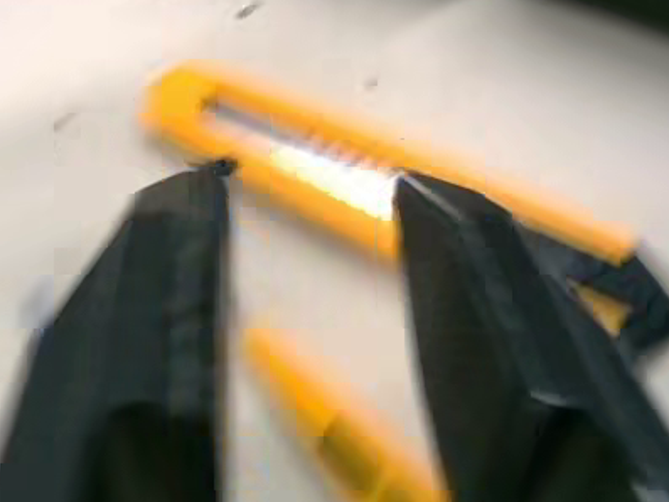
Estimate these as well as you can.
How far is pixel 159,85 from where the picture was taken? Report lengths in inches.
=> 7 in
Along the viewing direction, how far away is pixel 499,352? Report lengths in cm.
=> 6 cm
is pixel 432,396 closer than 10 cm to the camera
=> yes
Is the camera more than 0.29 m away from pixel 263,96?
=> no
